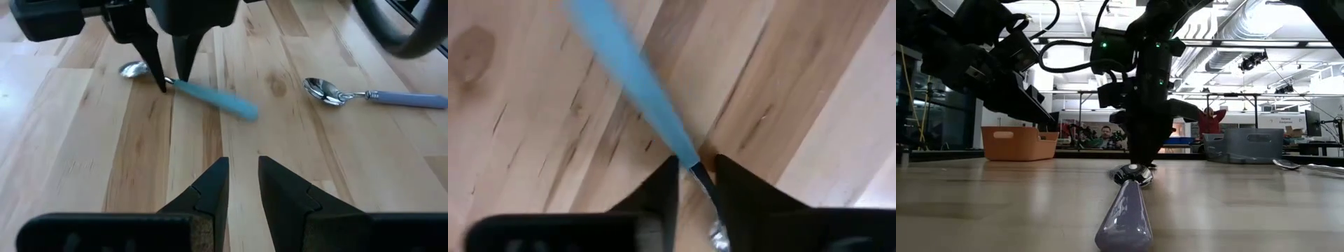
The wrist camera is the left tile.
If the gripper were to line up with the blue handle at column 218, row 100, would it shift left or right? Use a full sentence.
With respect to the fingers, the blue handle at column 218, row 100 is located on the left.
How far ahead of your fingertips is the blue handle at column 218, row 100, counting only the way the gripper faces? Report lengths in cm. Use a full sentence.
Moving straight along its axis, the tool tip reaches the level of the blue handle at column 218, row 100 after 12.0 centimeters.
